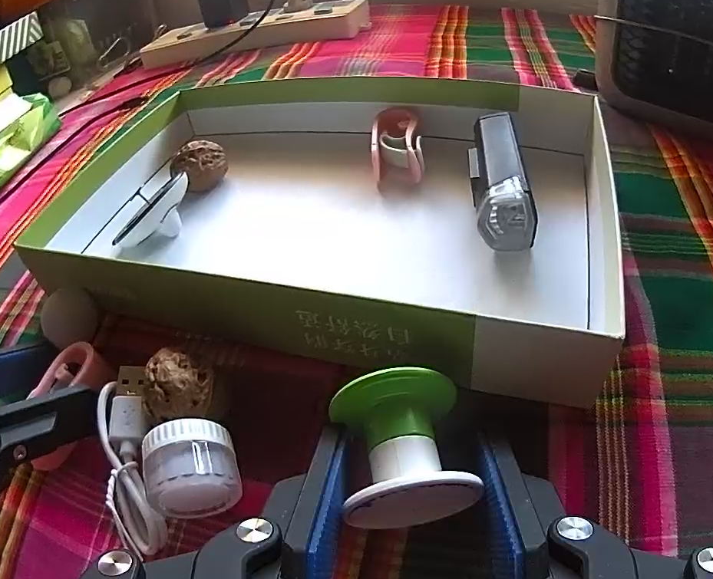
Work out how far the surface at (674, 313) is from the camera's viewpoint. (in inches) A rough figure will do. 6in.
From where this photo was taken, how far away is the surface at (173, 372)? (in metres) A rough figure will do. 0.12m.
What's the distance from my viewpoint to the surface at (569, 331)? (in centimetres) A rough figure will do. 10cm.
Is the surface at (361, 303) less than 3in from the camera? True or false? False.
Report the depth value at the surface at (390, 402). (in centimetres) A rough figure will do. 11cm.
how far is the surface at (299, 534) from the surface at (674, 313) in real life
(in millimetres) 146mm.
